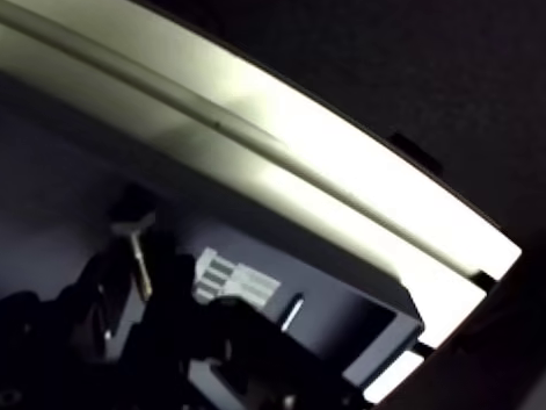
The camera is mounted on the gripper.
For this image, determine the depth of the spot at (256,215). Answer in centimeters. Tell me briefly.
Around 16.6 cm.

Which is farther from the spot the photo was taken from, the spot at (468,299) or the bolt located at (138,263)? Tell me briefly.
The spot at (468,299), by depth.

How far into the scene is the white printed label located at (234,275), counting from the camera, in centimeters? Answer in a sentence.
It's 18.4 cm away.

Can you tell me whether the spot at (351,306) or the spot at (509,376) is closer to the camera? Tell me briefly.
Should be the spot at (351,306).

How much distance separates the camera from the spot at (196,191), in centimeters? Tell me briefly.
15.3 cm.

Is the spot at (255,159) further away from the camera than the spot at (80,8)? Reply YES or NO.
YES

